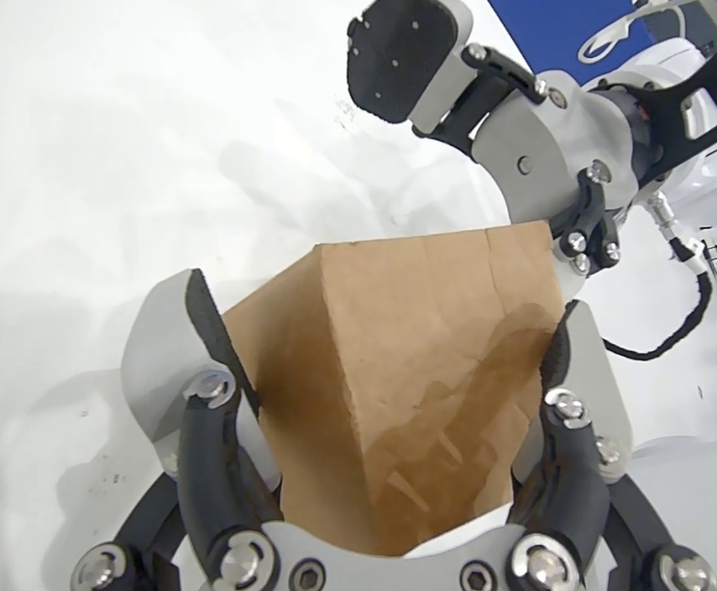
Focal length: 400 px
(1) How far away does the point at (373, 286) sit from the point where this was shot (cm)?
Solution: 10cm
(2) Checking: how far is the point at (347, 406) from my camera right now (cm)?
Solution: 10cm
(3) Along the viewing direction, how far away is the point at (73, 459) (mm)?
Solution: 124mm
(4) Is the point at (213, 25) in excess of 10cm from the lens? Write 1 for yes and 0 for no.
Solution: 1
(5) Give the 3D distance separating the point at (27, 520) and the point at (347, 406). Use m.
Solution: 0.10m
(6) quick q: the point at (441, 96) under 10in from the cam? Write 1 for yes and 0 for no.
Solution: 1
